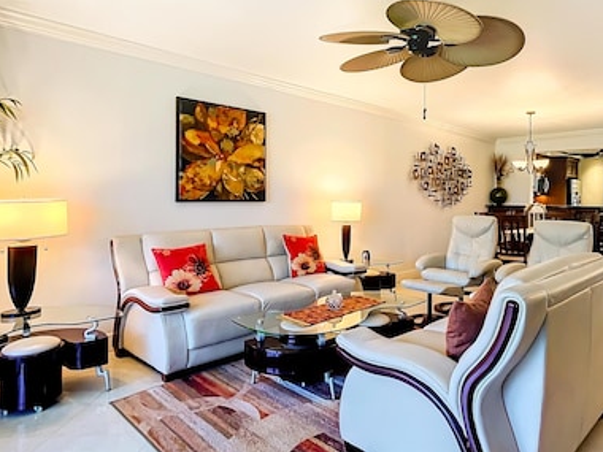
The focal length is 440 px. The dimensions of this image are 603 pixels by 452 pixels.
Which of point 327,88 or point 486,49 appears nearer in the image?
point 486,49

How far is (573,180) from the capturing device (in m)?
7.90

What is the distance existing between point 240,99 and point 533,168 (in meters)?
5.04

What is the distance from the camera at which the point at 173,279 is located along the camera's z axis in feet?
11.5

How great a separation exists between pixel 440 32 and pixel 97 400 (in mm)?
2910

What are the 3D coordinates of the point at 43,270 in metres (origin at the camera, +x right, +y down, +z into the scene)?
(-1.84, 0.31, 3.53)

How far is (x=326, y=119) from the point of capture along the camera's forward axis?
5.16 m

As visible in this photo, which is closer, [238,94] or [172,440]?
[172,440]

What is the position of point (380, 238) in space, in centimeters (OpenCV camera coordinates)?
(112, 16, 595)

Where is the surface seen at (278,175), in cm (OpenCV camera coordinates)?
(-22, -56, 479)

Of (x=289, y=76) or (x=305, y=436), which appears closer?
(x=305, y=436)

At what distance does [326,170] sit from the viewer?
5221mm

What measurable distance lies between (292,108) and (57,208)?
2.63m

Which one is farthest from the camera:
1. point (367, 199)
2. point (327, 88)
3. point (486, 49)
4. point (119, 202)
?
point (367, 199)

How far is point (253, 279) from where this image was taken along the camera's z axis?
4.07 m

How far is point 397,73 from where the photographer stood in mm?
4159

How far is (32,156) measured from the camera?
11.3ft

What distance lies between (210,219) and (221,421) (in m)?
2.18

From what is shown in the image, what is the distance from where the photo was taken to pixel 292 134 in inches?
192

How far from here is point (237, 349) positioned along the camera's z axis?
3426 mm

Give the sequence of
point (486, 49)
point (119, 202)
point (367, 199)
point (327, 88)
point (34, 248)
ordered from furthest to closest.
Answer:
point (367, 199)
point (327, 88)
point (119, 202)
point (34, 248)
point (486, 49)

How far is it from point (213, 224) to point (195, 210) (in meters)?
0.23

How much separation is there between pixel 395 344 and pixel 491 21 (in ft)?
5.40
